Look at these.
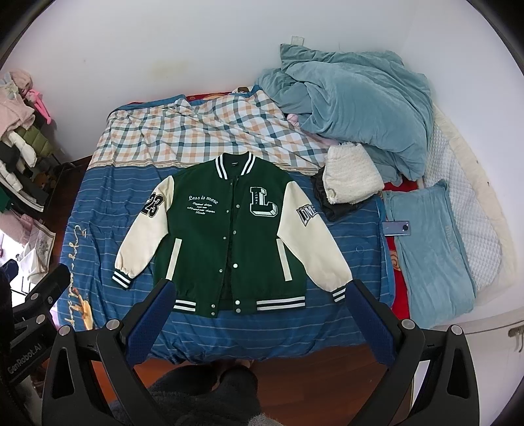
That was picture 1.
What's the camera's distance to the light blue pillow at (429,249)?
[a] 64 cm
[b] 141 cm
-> a
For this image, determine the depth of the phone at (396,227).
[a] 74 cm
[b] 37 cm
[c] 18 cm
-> a
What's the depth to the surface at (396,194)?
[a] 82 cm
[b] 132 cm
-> a
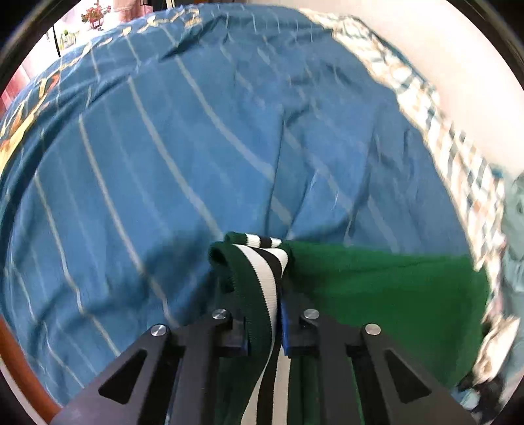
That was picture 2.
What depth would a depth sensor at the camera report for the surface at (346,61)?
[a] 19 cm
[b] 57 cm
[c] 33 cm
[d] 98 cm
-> c
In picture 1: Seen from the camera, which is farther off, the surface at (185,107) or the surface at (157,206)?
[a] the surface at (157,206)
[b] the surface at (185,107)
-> b
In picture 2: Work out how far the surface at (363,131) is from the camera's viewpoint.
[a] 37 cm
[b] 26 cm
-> b
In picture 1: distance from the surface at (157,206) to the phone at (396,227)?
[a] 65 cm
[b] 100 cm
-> b
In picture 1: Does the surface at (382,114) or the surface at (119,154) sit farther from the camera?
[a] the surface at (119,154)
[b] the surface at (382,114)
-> a
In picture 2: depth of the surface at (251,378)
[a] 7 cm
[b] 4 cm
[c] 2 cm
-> a
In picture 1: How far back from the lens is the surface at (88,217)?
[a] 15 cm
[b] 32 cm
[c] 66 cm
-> c
